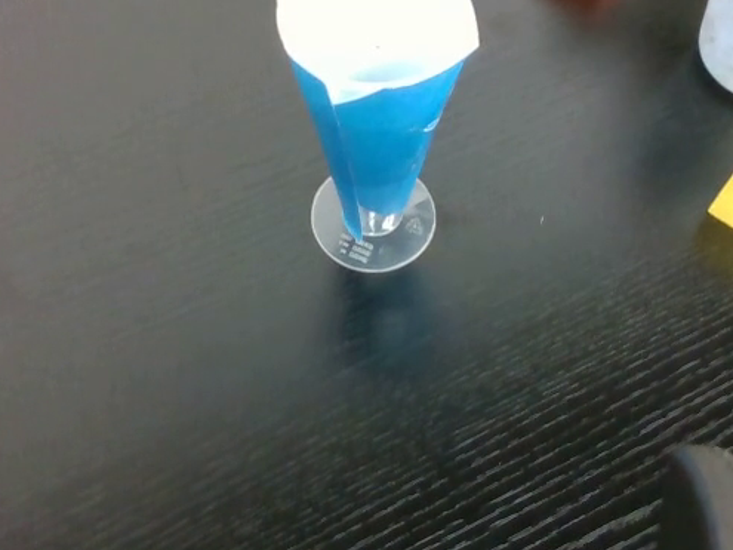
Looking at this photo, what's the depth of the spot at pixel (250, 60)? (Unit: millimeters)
It's about 428 mm away.
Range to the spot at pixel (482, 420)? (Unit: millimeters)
It's roughly 349 mm from the lens.
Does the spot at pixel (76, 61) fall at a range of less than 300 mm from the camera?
No
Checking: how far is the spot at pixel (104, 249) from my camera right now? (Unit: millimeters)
I'd say 383 mm.
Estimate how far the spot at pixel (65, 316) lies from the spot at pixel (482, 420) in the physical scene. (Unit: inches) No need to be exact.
Approximately 7 in.
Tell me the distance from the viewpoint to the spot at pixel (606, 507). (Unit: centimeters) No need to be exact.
Close to 33 cm.
